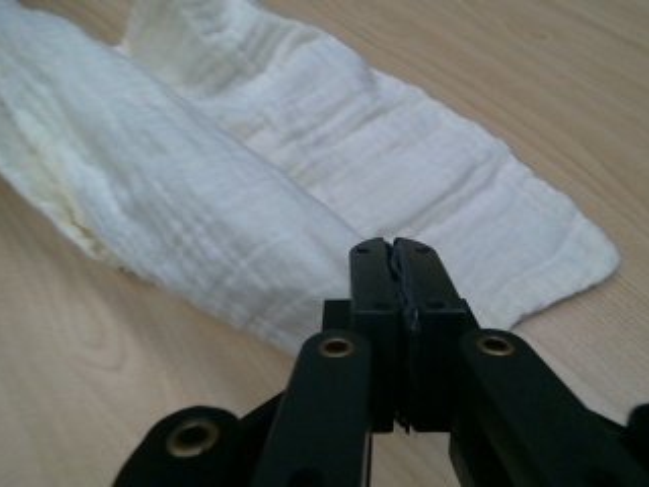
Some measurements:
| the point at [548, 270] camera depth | 19 centimeters |
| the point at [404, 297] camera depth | 9 centimeters |
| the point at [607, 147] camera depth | 22 centimeters |
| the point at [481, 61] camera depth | 26 centimeters |
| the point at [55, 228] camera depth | 21 centimeters |
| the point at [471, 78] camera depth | 26 centimeters |
